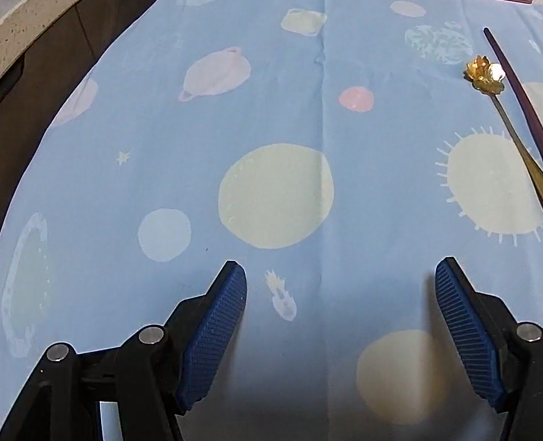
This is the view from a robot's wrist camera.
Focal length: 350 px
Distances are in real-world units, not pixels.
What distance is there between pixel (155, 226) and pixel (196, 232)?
2.0 centimetres
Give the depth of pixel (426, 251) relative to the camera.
13.1 centimetres
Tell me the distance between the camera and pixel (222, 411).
11.0 centimetres
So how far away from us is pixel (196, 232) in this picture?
14.8 centimetres
